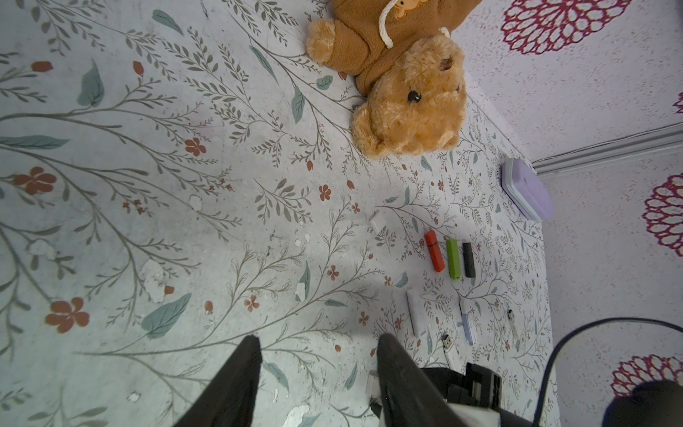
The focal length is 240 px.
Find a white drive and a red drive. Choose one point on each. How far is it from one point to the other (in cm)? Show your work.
White drive: at (416, 312), depth ≈ 30.2 cm
Red drive: at (434, 256), depth ≈ 33.8 cm
Offset across the image ≈ 7.2 cm
Depth offset = 33.8 − 30.2 = 3.6 cm
Total distance = √(offset across the image² + depth offset²) = √(7.2² + 3.6²) = 8.0 cm
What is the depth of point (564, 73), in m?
0.493
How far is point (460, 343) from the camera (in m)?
0.348
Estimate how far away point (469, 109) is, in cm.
47.3
